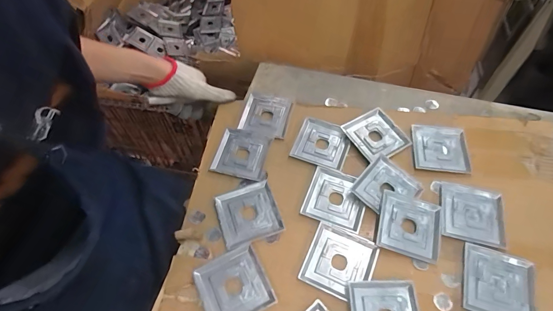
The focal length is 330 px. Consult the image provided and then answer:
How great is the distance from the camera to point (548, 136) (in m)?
0.555

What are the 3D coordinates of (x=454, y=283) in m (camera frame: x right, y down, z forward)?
(0.239, 0.172, 0.439)

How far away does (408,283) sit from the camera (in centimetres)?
43.9

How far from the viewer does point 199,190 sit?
52.5 cm

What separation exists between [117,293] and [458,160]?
1.818 feet

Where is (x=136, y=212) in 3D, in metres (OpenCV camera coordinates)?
(-0.219, 0.090, 0.512)

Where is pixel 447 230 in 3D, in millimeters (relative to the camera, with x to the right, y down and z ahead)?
(251, 110, 479)

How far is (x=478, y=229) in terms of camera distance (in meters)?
0.479

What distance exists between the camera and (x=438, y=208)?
493mm

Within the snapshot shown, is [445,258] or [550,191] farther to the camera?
[550,191]

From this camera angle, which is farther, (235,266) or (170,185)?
(170,185)

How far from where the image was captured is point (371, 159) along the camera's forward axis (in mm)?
542

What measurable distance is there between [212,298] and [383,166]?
323mm

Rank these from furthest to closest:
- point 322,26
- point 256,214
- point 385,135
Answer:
point 322,26, point 385,135, point 256,214

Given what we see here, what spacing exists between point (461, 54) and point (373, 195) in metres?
0.430

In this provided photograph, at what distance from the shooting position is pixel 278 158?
552 millimetres

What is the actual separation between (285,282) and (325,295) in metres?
0.055

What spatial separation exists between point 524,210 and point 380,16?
1.524ft

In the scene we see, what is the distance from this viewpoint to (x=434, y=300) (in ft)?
1.410

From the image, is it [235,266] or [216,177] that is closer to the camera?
[235,266]

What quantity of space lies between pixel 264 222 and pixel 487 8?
1.908ft

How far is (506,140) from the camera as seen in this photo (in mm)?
557

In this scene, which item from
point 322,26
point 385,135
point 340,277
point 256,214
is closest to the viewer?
point 340,277
